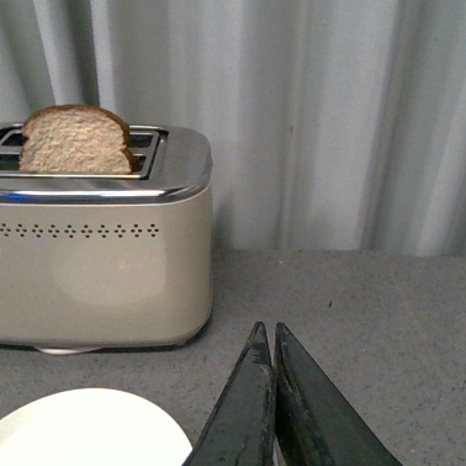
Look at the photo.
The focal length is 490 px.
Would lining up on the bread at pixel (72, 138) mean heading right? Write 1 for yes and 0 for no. 0
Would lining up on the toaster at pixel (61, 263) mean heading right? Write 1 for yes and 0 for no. 0
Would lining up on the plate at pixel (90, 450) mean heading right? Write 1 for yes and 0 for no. 0
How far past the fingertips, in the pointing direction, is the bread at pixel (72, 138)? About 32.6 cm along the axis.
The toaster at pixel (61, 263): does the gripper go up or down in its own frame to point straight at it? Shift down.
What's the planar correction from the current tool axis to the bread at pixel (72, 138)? Move 13.3 cm to the left and 7.7 cm down.
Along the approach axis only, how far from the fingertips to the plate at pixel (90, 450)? Something like 17.1 cm.
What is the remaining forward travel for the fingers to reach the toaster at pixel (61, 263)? The toaster at pixel (61, 263) is 26.8 cm ahead.
